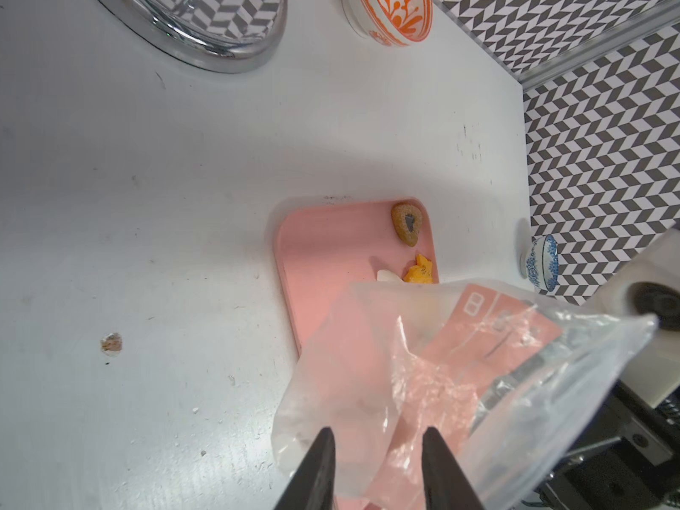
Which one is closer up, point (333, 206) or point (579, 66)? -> Point (333, 206)
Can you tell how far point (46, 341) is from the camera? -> 6.9 inches
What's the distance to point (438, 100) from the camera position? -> 18.4 inches
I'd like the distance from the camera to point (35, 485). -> 6.6 inches
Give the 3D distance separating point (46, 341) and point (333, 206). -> 9.0 inches
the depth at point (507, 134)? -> 25.9 inches
